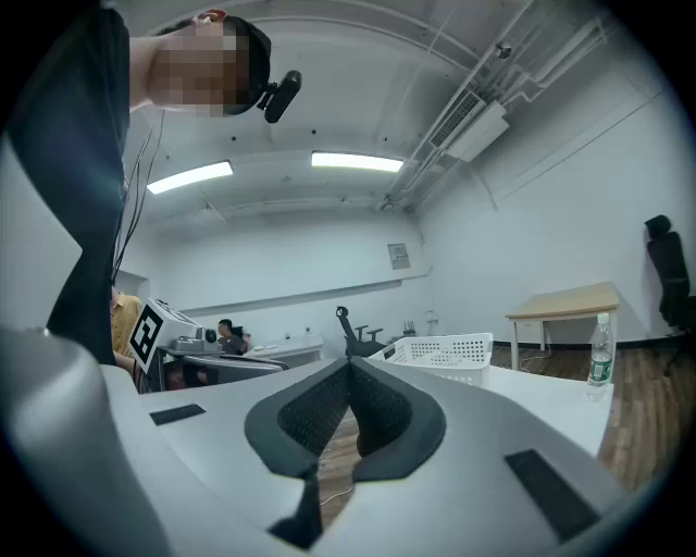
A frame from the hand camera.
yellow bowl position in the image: Not in the image
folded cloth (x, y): Not in view
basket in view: Yes
